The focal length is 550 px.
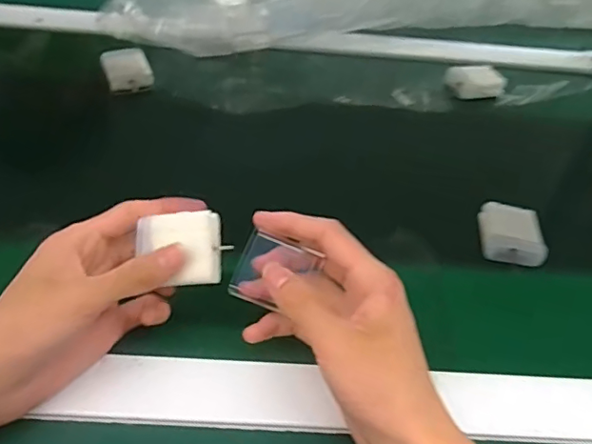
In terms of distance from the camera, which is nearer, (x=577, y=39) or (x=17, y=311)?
(x=17, y=311)

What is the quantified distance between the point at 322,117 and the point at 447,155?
0.833 ft

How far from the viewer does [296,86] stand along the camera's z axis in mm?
683

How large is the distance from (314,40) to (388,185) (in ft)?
1.75

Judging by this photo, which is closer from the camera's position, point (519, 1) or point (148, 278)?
point (148, 278)

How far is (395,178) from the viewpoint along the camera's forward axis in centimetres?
108.8

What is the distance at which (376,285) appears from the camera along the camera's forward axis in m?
0.29

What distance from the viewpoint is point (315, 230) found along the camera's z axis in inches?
12.36

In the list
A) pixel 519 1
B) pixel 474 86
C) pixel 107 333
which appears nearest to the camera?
pixel 107 333

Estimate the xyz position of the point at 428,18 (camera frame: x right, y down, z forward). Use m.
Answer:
(0.155, -0.237, 0.638)

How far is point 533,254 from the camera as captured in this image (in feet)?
1.36

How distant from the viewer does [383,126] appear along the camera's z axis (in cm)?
104.0

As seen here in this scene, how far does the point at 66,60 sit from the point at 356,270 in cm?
80.7

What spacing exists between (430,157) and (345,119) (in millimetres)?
180

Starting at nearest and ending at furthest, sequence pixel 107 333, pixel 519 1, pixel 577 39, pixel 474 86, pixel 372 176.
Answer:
pixel 107 333 → pixel 474 86 → pixel 519 1 → pixel 577 39 → pixel 372 176

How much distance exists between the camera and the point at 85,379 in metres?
0.32

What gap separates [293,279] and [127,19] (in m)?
0.40

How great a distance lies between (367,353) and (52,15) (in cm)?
54.9

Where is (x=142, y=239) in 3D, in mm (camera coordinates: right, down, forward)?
(-90, 10, 322)

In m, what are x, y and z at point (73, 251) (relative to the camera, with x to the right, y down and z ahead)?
(-0.126, 0.016, 0.310)

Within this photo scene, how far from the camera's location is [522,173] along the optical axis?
902mm

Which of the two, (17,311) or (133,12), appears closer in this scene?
(17,311)

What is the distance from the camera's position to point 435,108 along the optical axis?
2.440 feet
